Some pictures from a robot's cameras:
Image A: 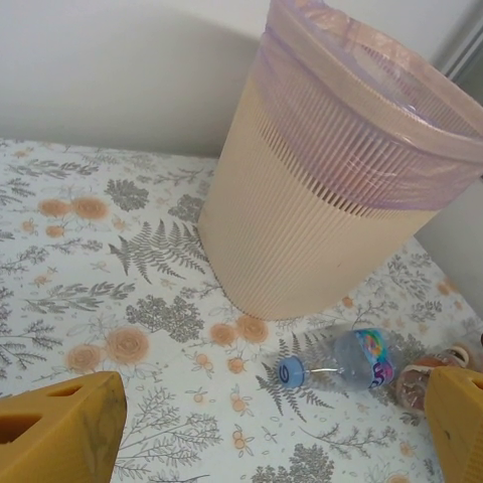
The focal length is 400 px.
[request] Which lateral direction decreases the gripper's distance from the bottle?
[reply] Right
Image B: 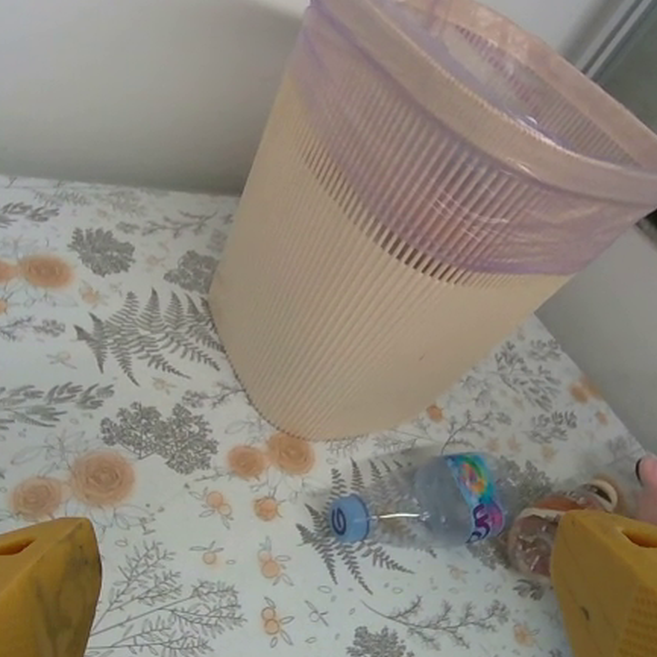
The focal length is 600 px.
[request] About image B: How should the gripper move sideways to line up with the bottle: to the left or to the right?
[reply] Right
